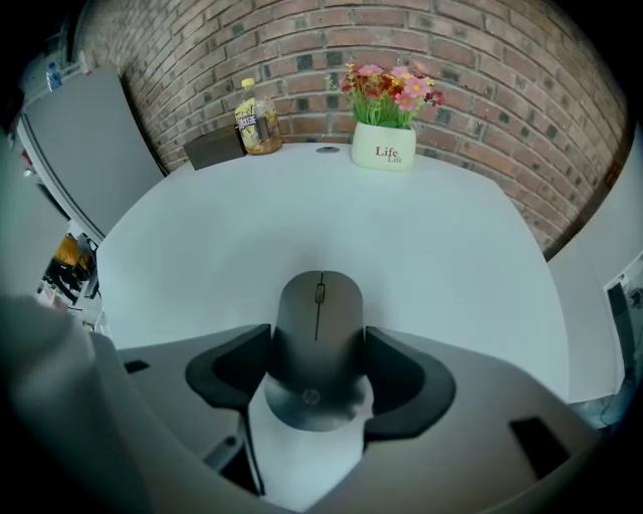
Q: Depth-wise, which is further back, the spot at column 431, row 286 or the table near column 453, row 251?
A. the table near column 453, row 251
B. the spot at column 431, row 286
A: A
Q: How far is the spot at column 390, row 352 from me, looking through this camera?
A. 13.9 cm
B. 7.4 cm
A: B
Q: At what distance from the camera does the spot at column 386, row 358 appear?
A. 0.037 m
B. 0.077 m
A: B
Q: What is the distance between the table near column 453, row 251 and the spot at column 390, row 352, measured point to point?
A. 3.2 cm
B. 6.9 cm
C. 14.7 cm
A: C
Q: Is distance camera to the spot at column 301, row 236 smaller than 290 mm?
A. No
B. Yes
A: B
